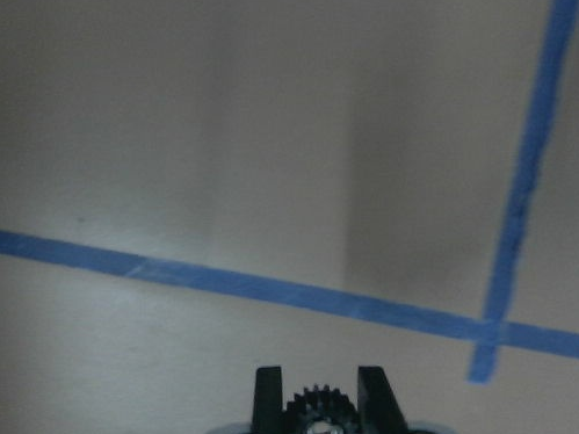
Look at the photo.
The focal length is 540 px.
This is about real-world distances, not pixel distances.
Query: If I drew a straight line from the spot at pixel <266, 347> to the spot at pixel <520, 239>, how long would it be?
Result: 0.107 metres.
Query: Depth reading at the spot at pixel <556, 294>?
Result: 0.209 metres.
Query: How much distance lies between the spot at pixel <449, 297> and the spot at pixel <260, 195>, point to point?
Result: 0.083 metres.
